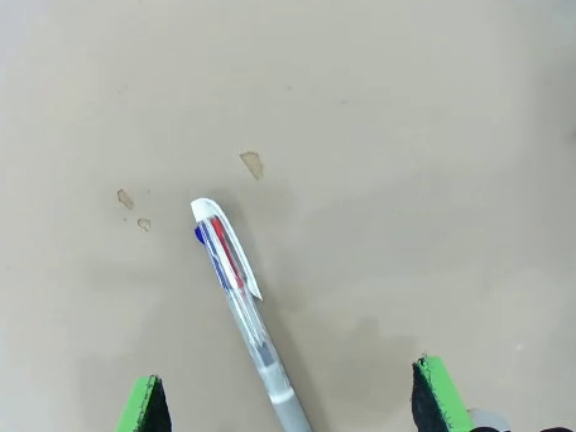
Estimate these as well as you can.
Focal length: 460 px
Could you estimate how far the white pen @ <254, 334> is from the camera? 7.4 inches
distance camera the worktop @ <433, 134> 7.6 inches
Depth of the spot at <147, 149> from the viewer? 7.5 inches
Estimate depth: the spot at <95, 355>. 7.6 inches
